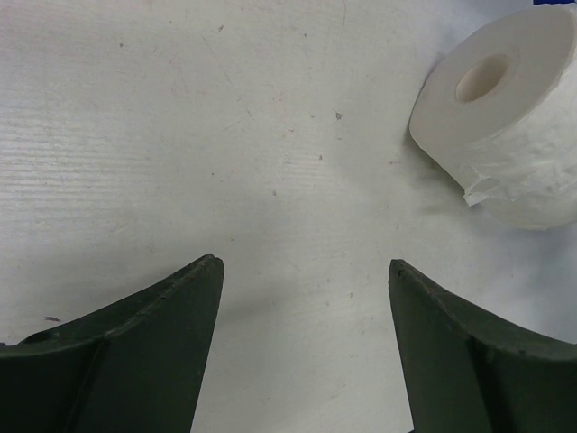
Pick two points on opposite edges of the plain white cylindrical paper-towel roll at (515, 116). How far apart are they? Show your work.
Actual size ≈ 14.2 cm
Endpoints: (474, 32), (568, 222)
Size in the image = √((568 - 474)² + (222 - 32)²) = 212 px
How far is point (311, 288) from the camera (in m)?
0.234
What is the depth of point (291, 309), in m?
0.225
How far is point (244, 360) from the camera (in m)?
0.208
